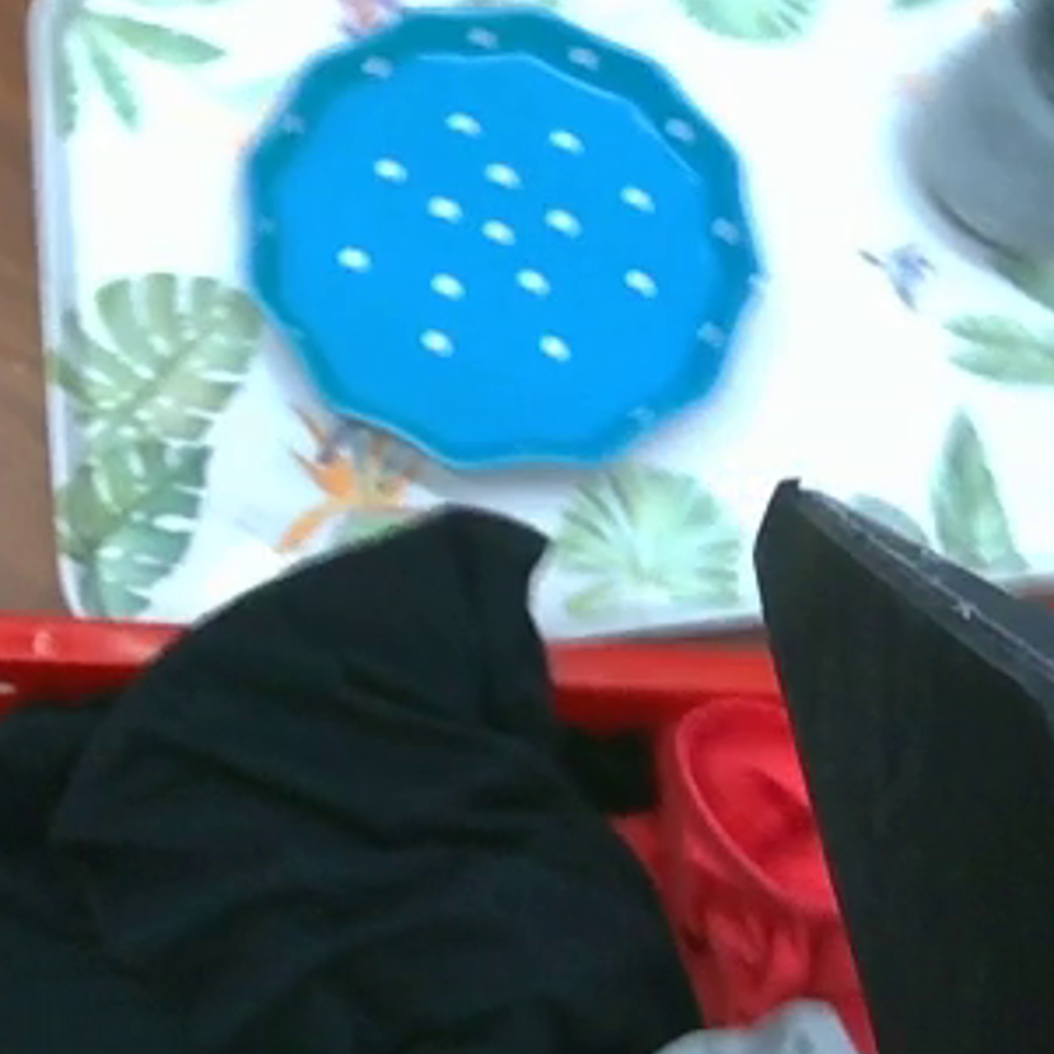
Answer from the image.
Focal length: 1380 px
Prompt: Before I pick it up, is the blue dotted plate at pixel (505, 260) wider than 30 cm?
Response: No

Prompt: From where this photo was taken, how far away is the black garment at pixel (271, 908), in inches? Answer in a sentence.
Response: The camera sees the black garment at pixel (271, 908) at a depth of 14.0 in.

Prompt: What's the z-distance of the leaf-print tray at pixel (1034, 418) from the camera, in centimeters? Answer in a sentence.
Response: The camera sees the leaf-print tray at pixel (1034, 418) at a depth of 53.4 cm.

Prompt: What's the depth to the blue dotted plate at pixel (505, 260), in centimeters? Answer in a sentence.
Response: The blue dotted plate at pixel (505, 260) sits 52.4 cm from the camera.

